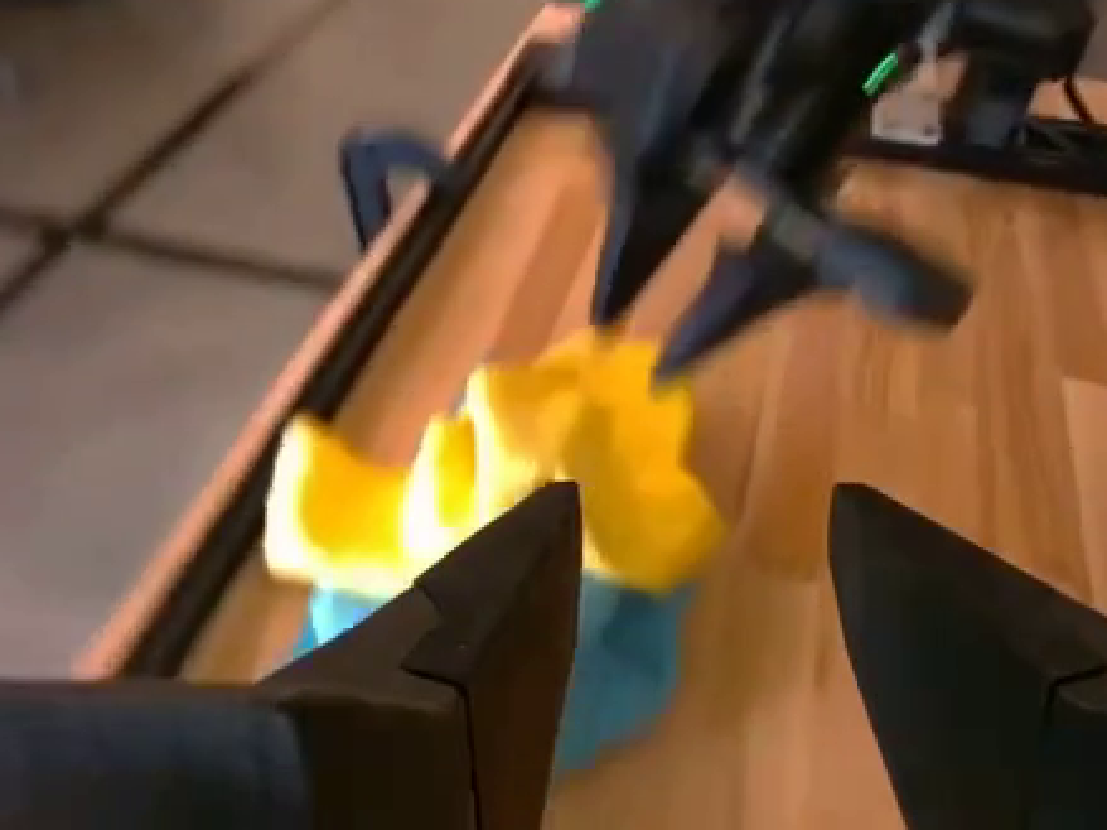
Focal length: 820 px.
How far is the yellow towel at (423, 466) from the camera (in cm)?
39.4
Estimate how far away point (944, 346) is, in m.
0.511
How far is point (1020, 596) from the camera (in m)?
0.073
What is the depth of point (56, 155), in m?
2.052
